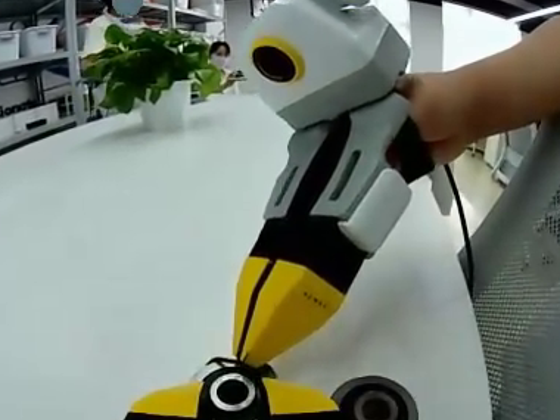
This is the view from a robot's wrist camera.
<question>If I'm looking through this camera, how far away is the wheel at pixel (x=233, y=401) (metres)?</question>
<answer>Approximately 0.114 m.</answer>
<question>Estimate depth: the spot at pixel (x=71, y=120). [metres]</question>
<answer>Approximately 1.955 m.</answer>
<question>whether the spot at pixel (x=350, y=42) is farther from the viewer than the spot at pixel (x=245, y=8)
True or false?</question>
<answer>False.</answer>
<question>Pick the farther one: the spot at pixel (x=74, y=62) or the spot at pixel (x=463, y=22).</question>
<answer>The spot at pixel (x=463, y=22).</answer>
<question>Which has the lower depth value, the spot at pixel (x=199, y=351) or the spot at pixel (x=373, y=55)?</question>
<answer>The spot at pixel (x=373, y=55).</answer>
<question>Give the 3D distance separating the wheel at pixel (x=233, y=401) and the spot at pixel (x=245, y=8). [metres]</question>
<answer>Approximately 6.214 m.</answer>
